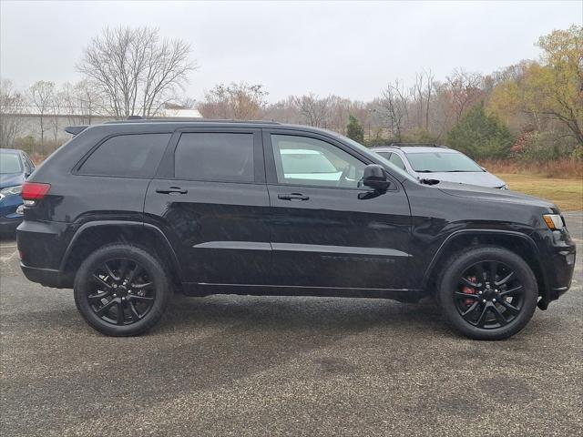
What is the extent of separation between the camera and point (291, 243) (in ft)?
13.4

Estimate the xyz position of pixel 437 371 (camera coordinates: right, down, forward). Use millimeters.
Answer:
(1029, 1080, 3549)

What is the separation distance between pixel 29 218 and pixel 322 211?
96.0 inches

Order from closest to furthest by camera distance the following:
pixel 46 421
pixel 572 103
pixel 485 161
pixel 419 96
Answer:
pixel 46 421 < pixel 572 103 < pixel 485 161 < pixel 419 96

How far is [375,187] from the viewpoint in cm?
410

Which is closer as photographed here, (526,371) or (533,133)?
(526,371)

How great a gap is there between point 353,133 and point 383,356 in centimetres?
3447

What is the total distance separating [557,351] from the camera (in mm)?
3924

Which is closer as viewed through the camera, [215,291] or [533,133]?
[215,291]

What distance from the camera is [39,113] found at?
5975 cm

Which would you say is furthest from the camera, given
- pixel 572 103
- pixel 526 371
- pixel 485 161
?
pixel 485 161

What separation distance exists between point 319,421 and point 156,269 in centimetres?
193

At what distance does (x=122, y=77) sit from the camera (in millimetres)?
50250

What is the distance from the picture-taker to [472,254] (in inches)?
161

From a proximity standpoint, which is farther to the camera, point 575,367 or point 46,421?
point 575,367

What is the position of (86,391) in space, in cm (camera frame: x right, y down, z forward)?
(-132, 112, 326)

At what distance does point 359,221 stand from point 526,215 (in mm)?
1360

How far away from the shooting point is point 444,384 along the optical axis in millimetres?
3350

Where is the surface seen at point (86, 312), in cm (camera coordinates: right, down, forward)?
(-171, 78, 420)

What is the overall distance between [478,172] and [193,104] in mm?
50118

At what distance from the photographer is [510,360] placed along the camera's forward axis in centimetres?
375

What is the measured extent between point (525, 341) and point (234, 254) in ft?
8.21

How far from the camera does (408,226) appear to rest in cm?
407
